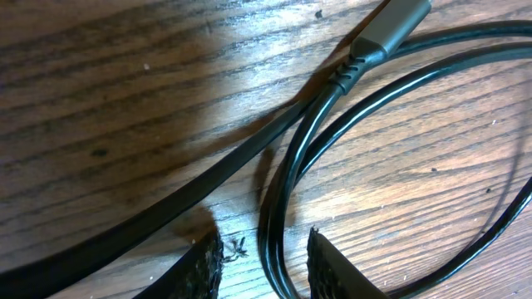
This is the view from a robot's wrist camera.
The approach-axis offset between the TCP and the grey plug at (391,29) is 0.017 m.
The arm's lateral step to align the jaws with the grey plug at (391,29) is 0.038 m to the right.
